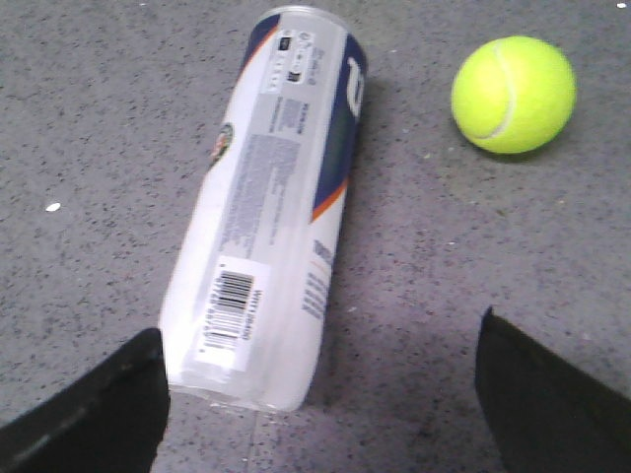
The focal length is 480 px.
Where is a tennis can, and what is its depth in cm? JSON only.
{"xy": [242, 315], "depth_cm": 19.5}
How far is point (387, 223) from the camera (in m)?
0.289
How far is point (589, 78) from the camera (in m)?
0.332
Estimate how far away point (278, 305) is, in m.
0.202
